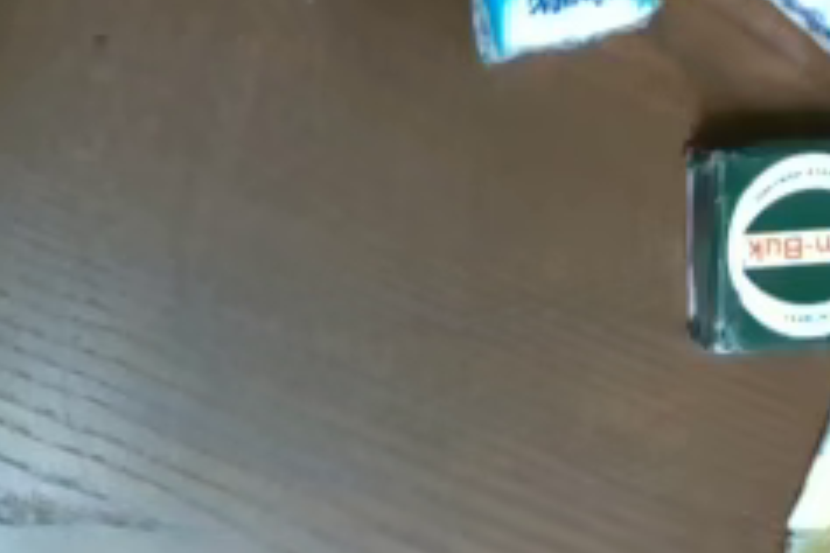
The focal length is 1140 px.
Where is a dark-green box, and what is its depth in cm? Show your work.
Location: (793, 201)
Edge pixels: (794, 141), (794, 348)
Span in pixels = 348 - 141 = 207 px
True span ≈ 6.2 cm
Depth = focal length · true span / span in pixels = 1140 · 6.2 / 207 = 34.1 cm
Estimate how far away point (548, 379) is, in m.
0.357
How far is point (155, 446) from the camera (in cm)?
33.6
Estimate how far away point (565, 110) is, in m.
0.352
